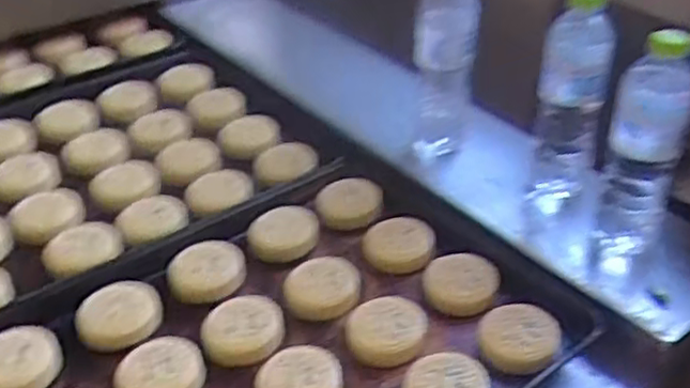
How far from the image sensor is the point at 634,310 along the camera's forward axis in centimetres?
70.6

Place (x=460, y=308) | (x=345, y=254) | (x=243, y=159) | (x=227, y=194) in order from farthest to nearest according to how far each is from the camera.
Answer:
(x=243, y=159)
(x=227, y=194)
(x=345, y=254)
(x=460, y=308)

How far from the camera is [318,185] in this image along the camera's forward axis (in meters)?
0.933

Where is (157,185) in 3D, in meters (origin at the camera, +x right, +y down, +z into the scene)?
(-0.229, -0.010, 0.933)

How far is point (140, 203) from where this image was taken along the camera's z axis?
2.888ft

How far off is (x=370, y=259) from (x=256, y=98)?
0.369m

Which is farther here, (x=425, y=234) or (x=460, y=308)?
(x=425, y=234)

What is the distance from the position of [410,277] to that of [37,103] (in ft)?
2.074

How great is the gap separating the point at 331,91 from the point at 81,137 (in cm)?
53.5

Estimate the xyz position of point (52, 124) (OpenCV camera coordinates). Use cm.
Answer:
(-39.6, -9.4, 104.7)

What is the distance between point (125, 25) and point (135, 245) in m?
0.542

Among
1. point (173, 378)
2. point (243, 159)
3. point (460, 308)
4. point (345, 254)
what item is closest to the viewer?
point (173, 378)

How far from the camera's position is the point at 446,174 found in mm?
921

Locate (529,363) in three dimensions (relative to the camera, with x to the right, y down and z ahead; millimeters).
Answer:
(171, 158, 671)

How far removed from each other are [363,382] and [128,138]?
523mm

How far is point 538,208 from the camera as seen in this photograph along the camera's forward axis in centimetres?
84.8

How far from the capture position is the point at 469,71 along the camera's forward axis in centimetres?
90.9

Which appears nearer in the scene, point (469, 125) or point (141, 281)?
point (141, 281)

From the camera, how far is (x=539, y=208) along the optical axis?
2.783 ft

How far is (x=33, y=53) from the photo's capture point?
3.896ft

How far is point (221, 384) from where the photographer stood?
27.62 inches

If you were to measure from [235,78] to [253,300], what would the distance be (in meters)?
0.466

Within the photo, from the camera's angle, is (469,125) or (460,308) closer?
(460,308)
